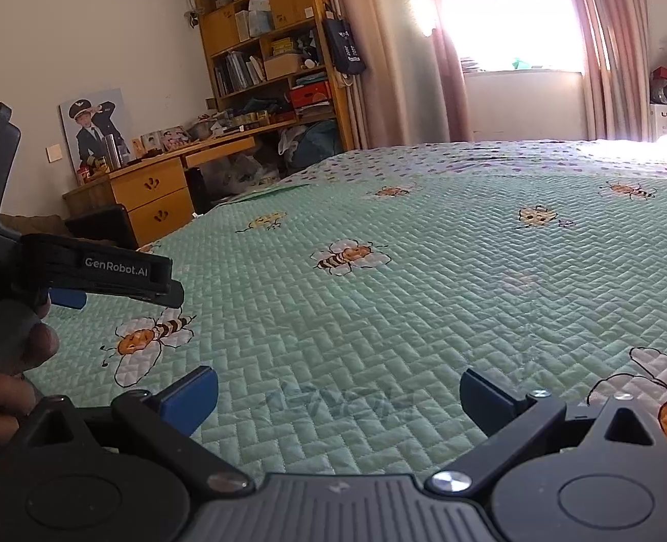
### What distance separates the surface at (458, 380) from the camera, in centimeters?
The depth is 28.6 cm.

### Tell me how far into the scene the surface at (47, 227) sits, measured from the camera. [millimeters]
Maybe 1337 mm.

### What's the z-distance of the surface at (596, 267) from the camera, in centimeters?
Close to 39.6 cm.

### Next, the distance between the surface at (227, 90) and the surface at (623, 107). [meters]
approx 2.700 m

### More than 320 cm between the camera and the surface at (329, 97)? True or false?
false

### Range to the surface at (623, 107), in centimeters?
Approximately 168.1 cm.

